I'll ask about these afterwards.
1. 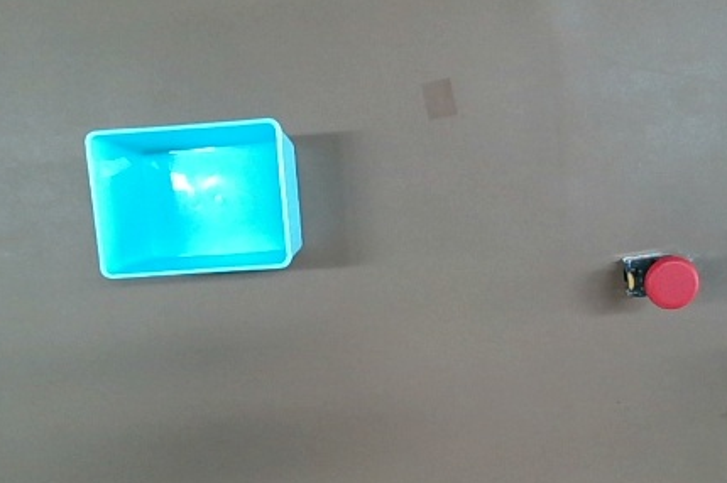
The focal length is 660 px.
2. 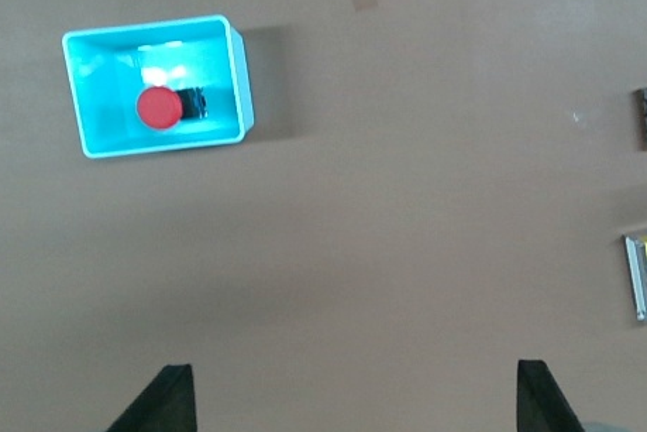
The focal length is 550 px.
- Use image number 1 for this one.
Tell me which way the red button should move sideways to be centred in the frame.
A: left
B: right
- A
